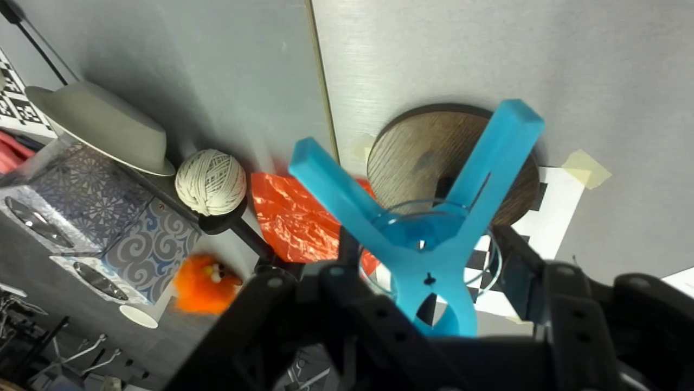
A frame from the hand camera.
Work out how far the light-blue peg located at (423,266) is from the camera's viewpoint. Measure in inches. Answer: 6.4
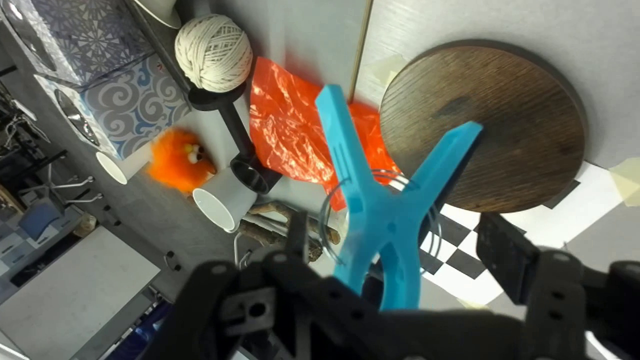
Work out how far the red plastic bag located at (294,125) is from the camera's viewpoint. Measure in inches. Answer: 16.6
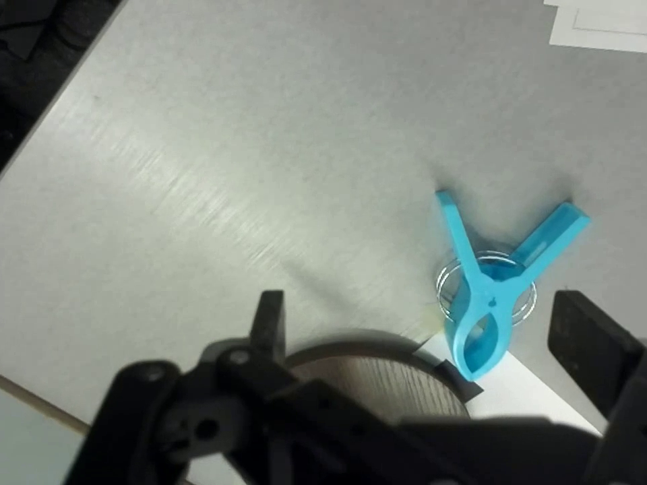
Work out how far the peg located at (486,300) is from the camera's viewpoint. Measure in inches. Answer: 11.1
